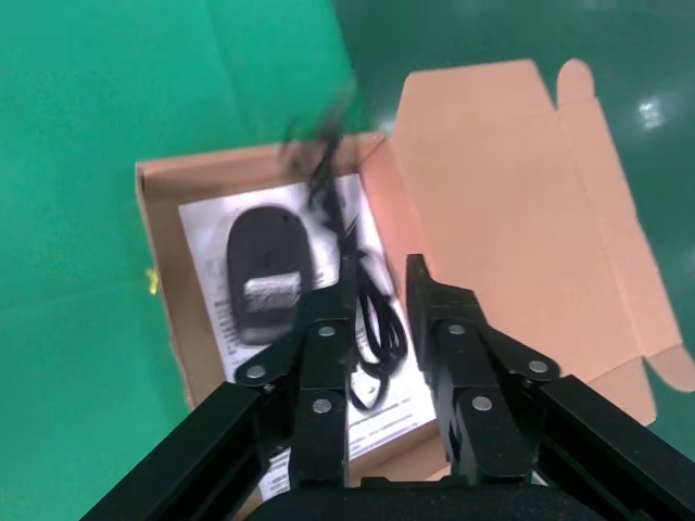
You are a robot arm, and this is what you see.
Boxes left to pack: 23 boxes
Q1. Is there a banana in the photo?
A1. No

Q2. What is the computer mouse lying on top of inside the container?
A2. A printed white sheet

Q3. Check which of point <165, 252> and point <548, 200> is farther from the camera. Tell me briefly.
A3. Farther: point <548, 200>

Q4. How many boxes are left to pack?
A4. 23 boxes

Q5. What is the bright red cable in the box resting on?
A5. The cable is black, not red; it rests on paper

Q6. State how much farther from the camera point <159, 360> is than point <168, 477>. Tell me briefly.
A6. Looks like 23.8 cm.

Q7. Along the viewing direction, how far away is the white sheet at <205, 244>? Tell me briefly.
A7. Around 33.2 cm.

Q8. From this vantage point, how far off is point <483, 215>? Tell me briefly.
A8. It's about 35.8 cm away.

